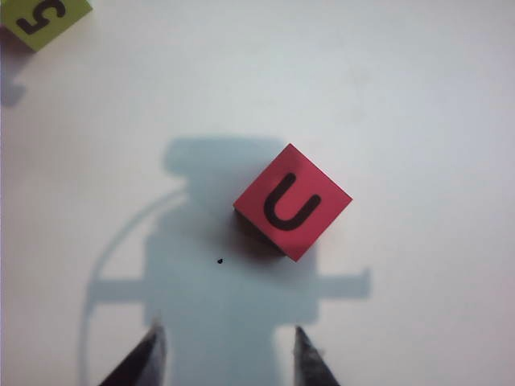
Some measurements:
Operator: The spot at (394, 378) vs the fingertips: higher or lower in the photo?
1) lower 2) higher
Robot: 1)
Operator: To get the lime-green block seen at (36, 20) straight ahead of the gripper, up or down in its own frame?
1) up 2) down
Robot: 1)
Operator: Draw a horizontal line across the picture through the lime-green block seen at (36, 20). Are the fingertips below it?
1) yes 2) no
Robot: 1)
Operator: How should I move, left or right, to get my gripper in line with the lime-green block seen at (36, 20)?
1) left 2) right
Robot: 1)
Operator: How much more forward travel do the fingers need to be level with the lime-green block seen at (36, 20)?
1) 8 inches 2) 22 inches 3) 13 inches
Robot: 1)
